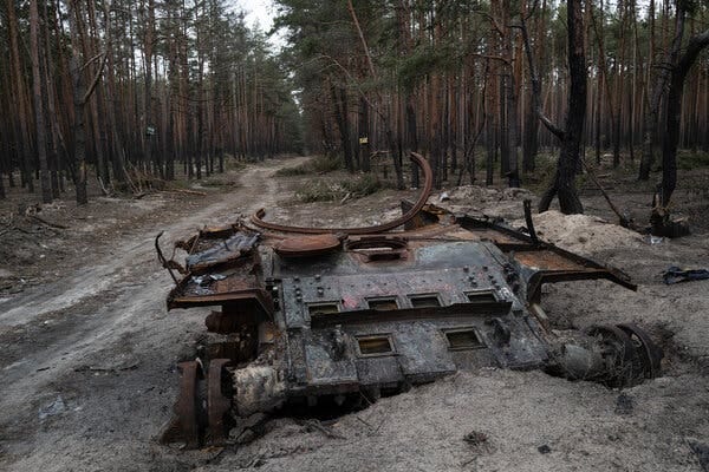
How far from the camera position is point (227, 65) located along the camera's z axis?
3788 cm

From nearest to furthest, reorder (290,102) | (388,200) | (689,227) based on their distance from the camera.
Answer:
(689,227) → (388,200) → (290,102)

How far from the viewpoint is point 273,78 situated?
165ft

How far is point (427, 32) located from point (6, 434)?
20.5m

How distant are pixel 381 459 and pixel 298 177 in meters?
29.2

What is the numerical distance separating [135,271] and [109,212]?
721 centimetres

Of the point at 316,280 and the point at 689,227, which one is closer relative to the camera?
the point at 316,280

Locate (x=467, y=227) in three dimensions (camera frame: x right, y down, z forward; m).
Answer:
(1.29, -0.10, 6.52)

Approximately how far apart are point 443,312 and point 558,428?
50.5 inches

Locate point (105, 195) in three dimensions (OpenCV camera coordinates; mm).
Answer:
(-8959, -1468, 20578)

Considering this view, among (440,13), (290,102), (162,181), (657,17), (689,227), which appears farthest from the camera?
(290,102)

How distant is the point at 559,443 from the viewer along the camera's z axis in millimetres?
2998

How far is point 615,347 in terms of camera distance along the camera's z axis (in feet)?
13.9

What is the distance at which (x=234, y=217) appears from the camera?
1655cm

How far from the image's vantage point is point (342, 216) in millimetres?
16453

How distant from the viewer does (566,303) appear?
6.53 meters

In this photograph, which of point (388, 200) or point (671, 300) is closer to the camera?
point (671, 300)

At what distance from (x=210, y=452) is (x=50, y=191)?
1611 centimetres

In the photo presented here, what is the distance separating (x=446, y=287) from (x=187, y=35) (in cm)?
2810

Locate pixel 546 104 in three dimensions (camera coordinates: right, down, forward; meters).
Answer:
(15.10, -10.36, 44.94)

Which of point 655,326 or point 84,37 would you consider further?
point 84,37

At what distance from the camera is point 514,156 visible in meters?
16.6

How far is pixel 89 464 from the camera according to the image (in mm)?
3580
